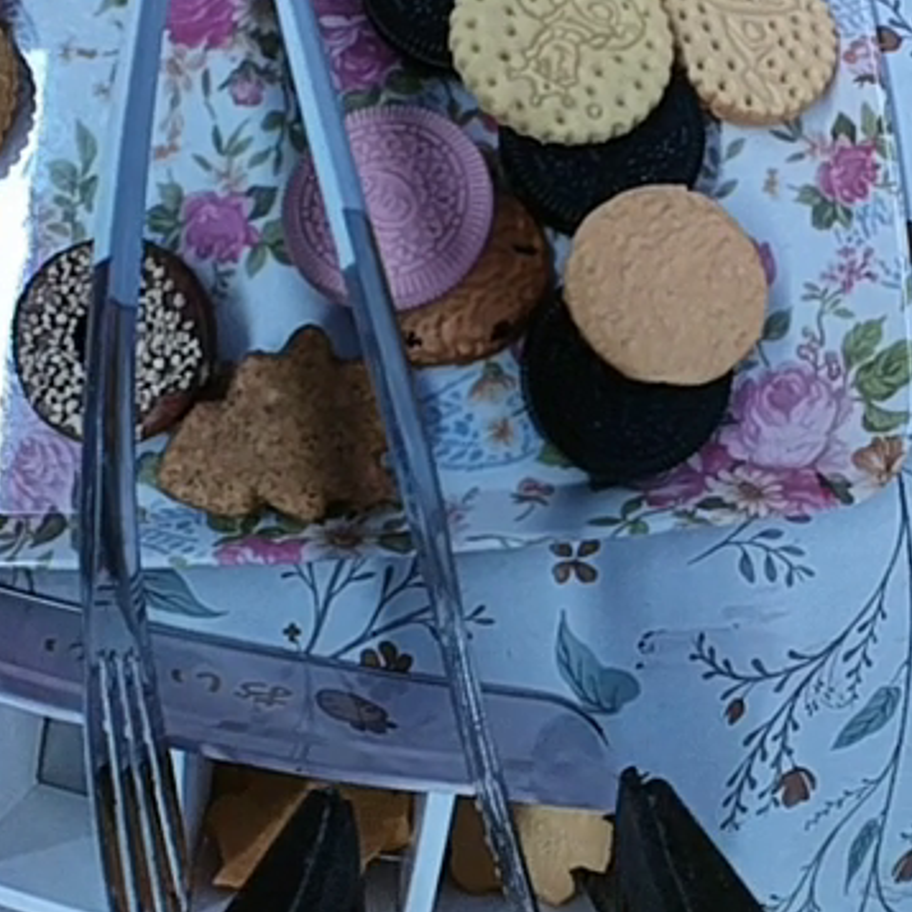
Which way along the image's horizontal axis does the cookies at x=555, y=37 need to go to meet the floral tray at x=818, y=177? Reply with left or right.
Answer:
Right
For moving the floral tray at x=818, y=177 to the cookies at x=555, y=37, state the direction in the image: up or down.
Answer:
Up
do the fingertips undershoot the floral tray at x=818, y=177 when the gripper goes 14 inches forward?
Answer:
No
Would 12 inches of travel straight ahead put the fingertips short of the cookies at x=555, y=37?
Answer:
No
